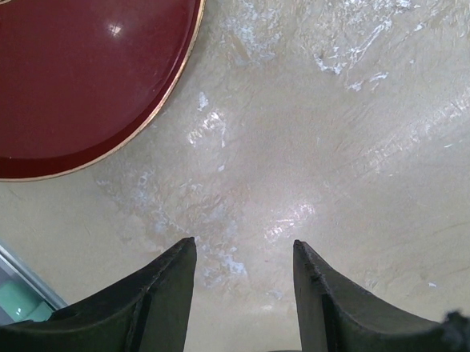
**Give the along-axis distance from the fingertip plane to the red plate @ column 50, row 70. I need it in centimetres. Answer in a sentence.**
For the fingertips to be even with the red plate @ column 50, row 70, the arm must advance 14.3 cm.

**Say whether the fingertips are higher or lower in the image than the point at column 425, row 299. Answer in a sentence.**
The fingertips are higher in the image.

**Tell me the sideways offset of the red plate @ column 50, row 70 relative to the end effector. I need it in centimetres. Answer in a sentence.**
I need to move sideways to line up with the red plate @ column 50, row 70, and the move is 14.0 cm left.

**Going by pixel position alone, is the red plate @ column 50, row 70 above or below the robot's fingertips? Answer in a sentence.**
The red plate @ column 50, row 70 appears above the robot's fingertips in the picture.

